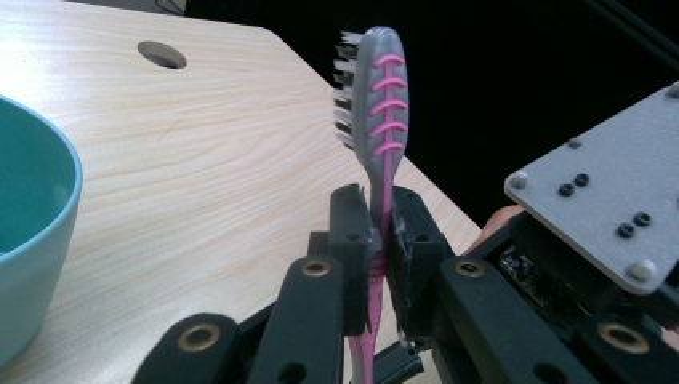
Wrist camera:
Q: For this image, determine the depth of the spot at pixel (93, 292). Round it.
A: 19 cm.
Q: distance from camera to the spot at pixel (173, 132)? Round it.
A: 31 cm.
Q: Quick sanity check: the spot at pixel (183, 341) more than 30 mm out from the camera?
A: Yes.
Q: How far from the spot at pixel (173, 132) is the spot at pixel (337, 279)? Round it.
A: 29 cm.
